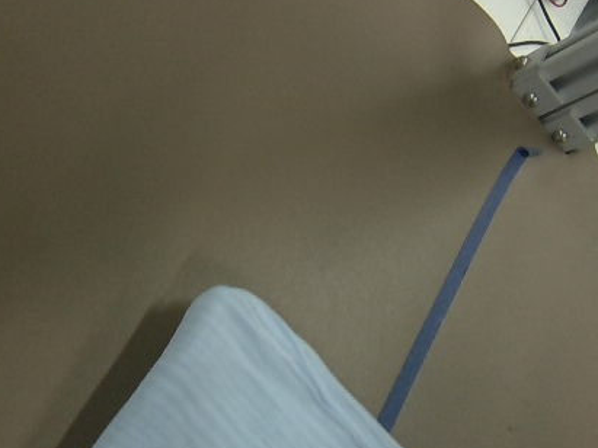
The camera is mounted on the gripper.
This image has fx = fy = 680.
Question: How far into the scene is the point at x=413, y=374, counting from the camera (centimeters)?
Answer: 34.2 centimeters

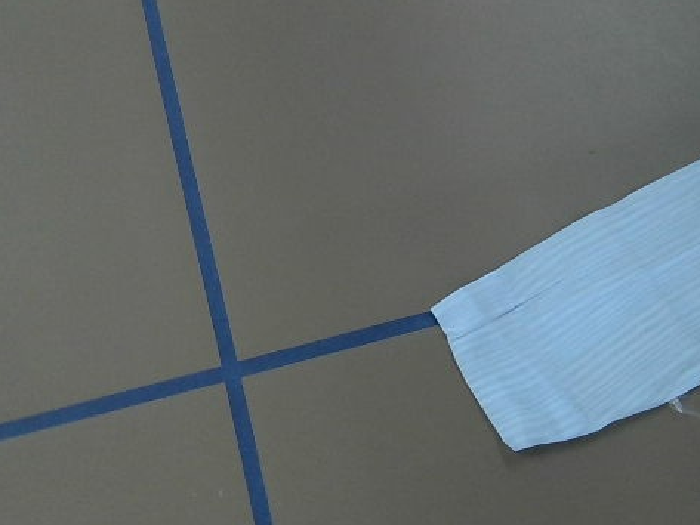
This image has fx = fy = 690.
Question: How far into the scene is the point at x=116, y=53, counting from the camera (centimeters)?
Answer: 48.0 centimeters

